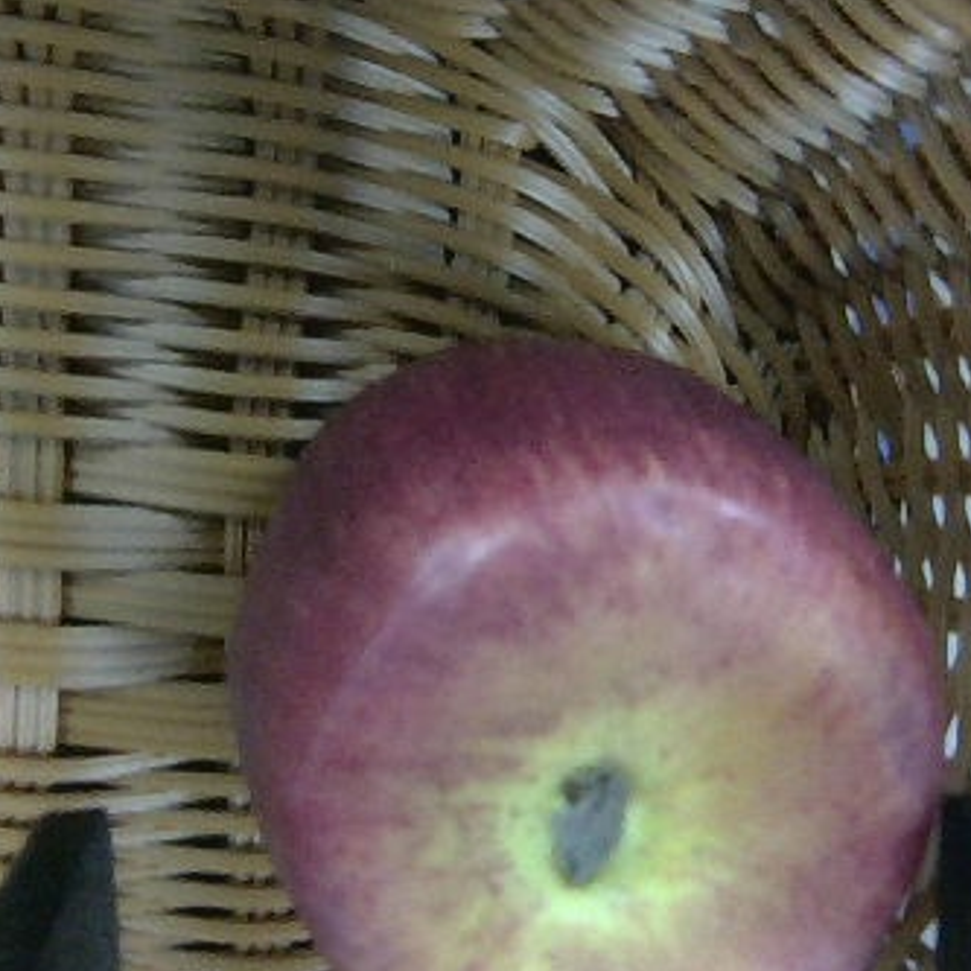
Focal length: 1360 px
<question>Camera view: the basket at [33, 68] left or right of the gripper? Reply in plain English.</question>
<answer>With respect to the fingers, the basket at [33, 68] is located on the left.</answer>
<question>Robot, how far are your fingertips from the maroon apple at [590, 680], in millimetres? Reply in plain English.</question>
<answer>The distance separating the maroon apple at [590, 680] from the fingertips is 43 millimetres.</answer>
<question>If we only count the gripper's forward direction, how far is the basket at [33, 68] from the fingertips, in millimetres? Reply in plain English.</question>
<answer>Looking down the gripper's axis, the fingertips are behind the basket at [33, 68] by 29 millimetres.</answer>
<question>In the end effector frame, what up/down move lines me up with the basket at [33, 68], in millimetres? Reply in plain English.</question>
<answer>In the gripper's frame, the basket at [33, 68] sits relative to its pointing line, up or down, at 92 millimetres up.</answer>
